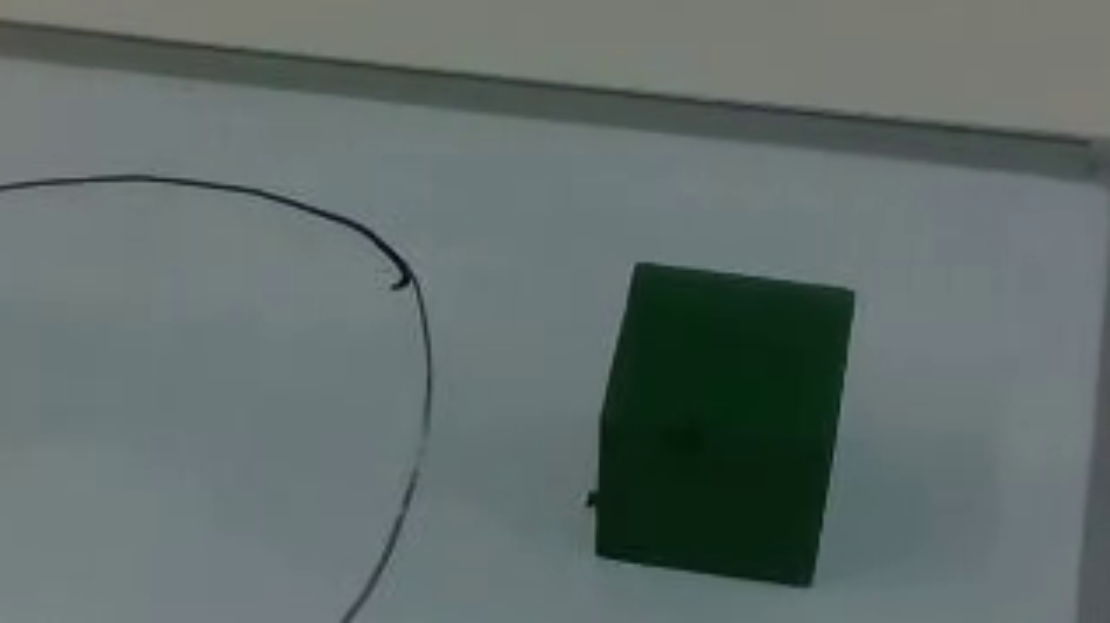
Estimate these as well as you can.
From the image, the width of the green cube is estimated at 48 millimetres.
